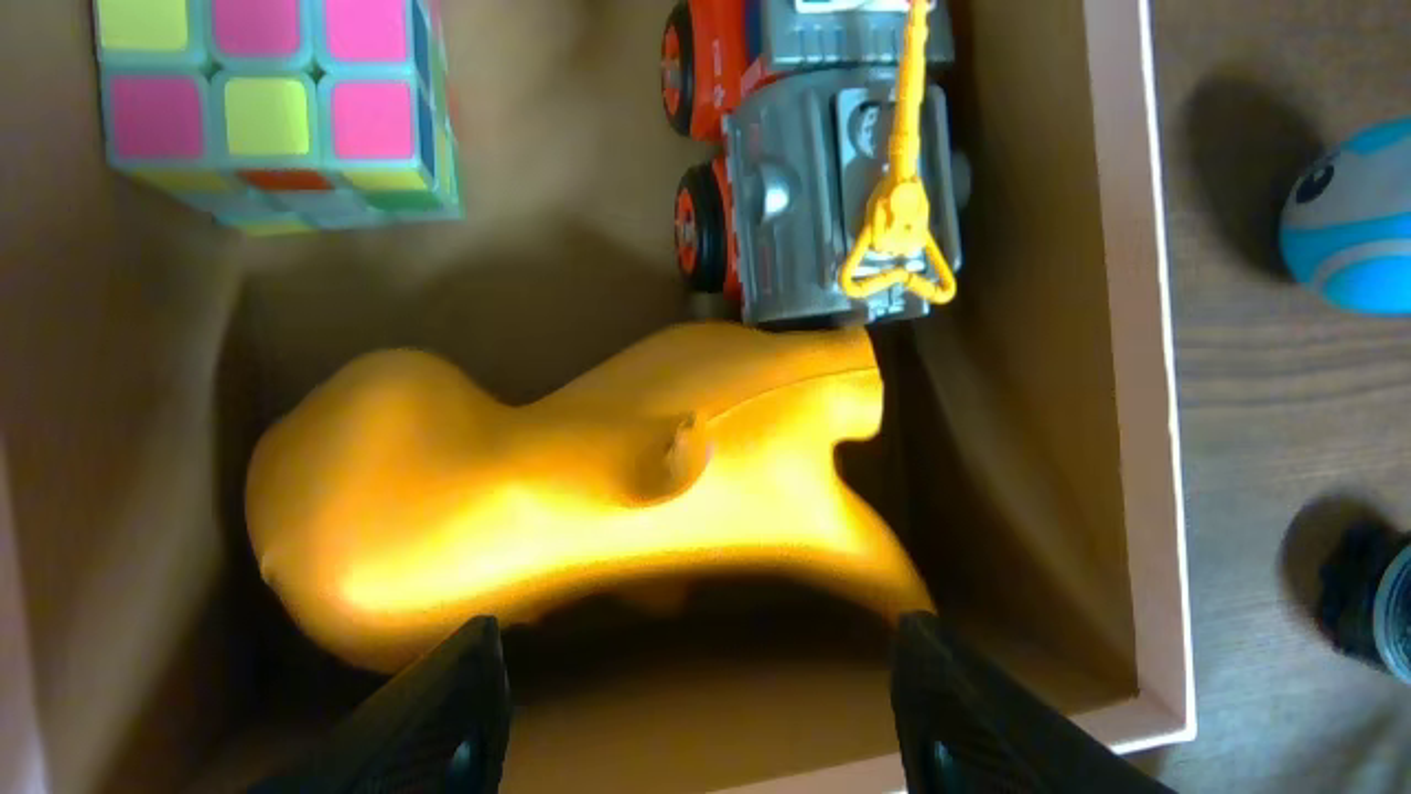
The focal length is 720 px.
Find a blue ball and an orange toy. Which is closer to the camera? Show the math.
Blue ball: pixel (1345, 232), depth ≈ 21.5 cm
Orange toy: pixel (448, 506), depth ≈ 14.2 cm
Compare the depths: 14.2 < 21.5
Closer to the camera: orange toy
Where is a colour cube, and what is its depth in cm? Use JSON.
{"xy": [276, 100], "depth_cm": 13.6}
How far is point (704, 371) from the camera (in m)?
0.156
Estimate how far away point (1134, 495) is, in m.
0.134
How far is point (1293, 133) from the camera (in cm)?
25.5
